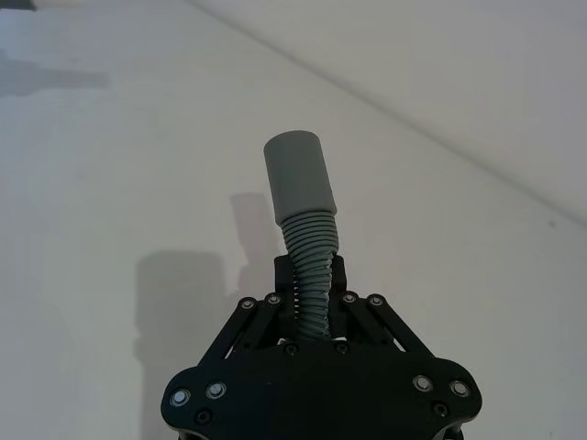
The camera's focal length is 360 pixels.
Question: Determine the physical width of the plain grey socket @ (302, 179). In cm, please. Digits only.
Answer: 3

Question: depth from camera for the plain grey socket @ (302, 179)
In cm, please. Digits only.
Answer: 17

